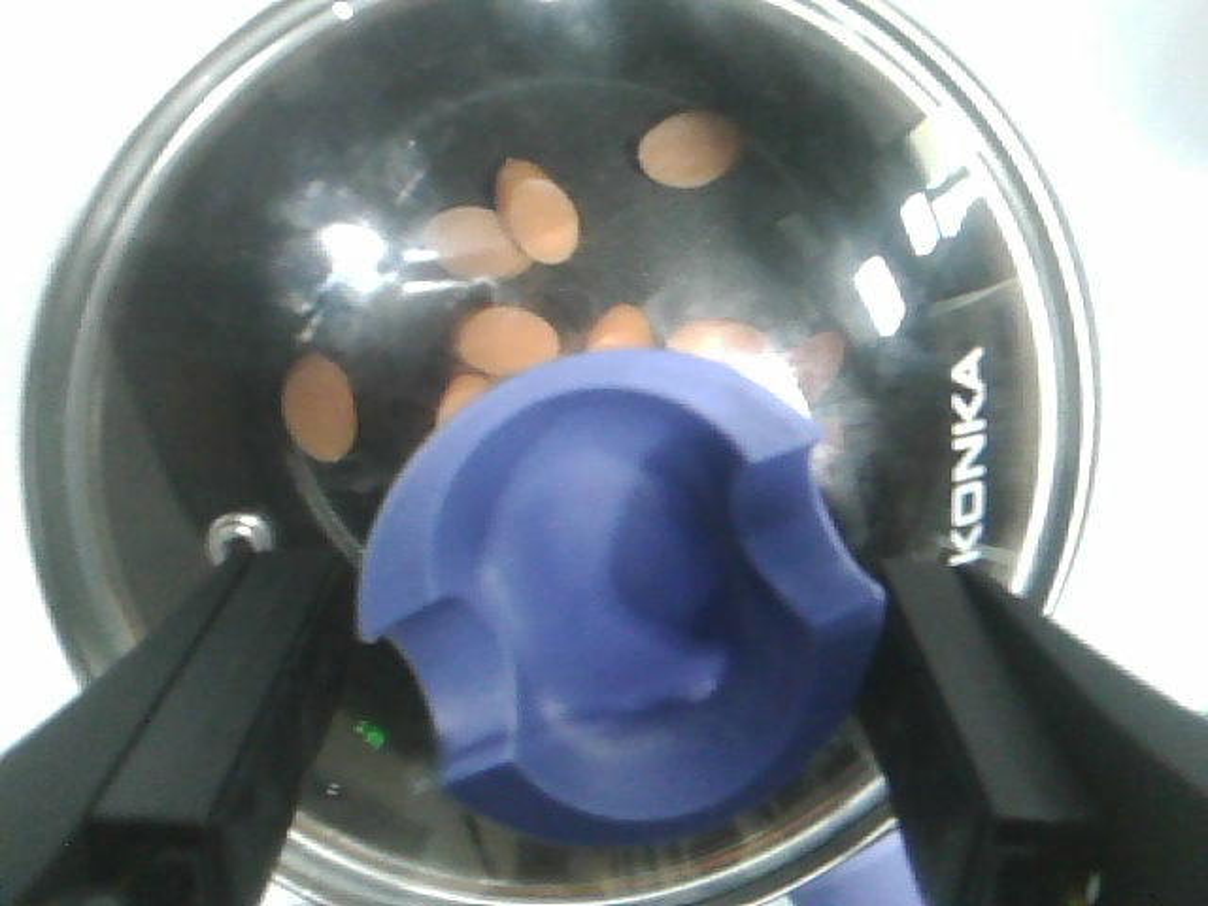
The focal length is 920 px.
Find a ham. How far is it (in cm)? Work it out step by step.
Location: (544, 219)
Endpoints: (515, 182), (569, 259)
Size in the image = sqrt((569 - 515)^2 + (259 - 182)^2) = 94 px
True size ≈ 2.2 cm
Depth = focal length * true size / size in the image = 920 * 2.2 / 94 = 21.5 cm
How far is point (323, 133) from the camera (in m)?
0.190
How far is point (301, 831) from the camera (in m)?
0.164
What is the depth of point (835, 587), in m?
0.105
